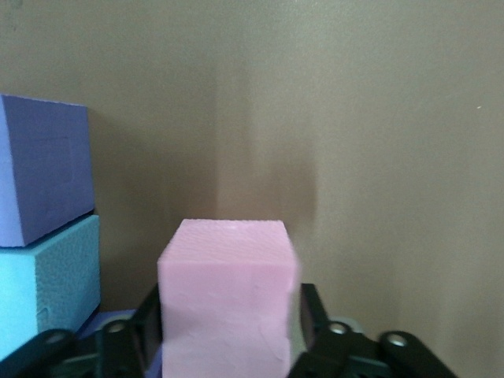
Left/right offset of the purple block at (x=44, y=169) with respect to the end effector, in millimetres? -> 83 left
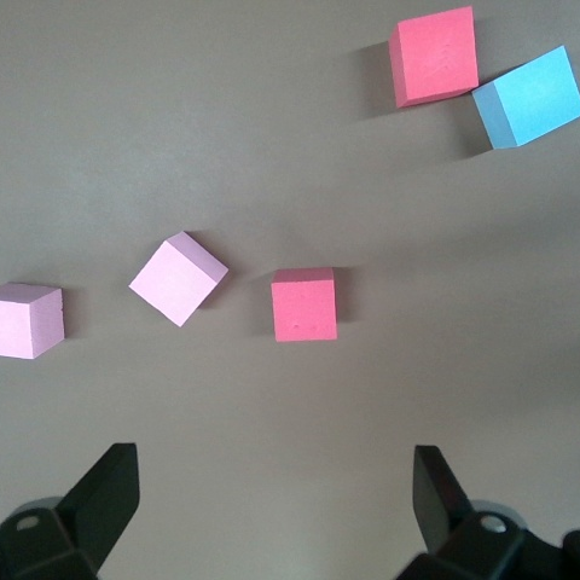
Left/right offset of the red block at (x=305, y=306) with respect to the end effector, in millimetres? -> 10 right
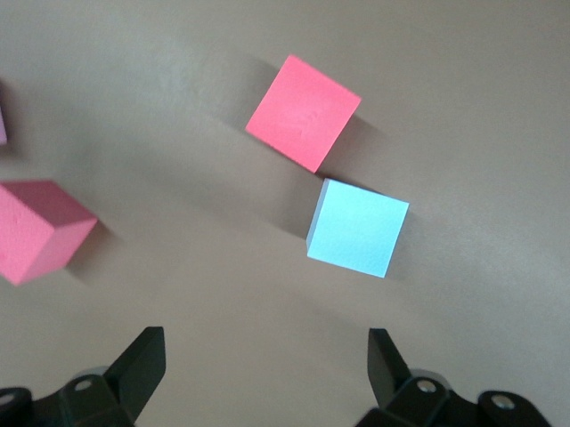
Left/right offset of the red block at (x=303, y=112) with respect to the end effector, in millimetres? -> 21 right
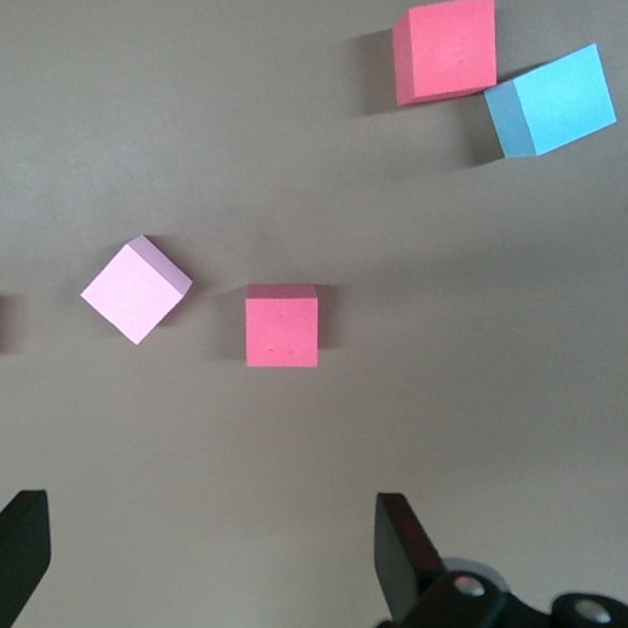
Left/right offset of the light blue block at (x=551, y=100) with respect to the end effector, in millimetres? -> 235 right
